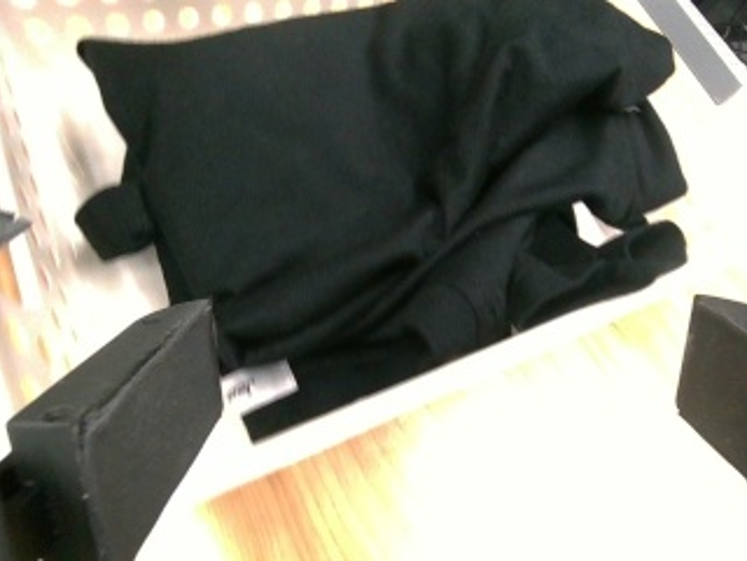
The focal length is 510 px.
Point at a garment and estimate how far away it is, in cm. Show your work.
Location: (374, 176)
Edge pixels: (95, 248), (683, 175)
Apparent span = √((683 - 95)² + (248 - 175)²) = 593 px
True span ≈ 23.4 cm
Distance = focal length · true span / apparent span = 510 · 23.4 / 593 = 20.1 cm
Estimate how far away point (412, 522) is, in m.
0.19
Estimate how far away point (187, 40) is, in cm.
19.2
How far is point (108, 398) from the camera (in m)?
0.06
